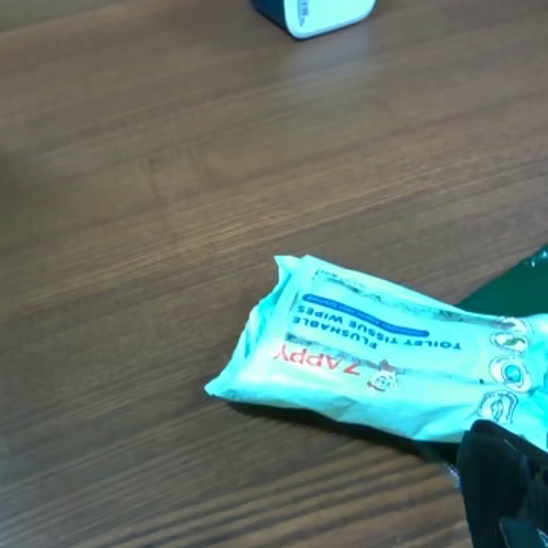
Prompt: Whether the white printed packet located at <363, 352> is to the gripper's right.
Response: Yes.

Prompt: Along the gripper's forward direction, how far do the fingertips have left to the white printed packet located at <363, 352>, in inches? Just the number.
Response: 3.2

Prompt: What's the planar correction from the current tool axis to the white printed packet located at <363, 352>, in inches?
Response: right 2.2 and down 1.3

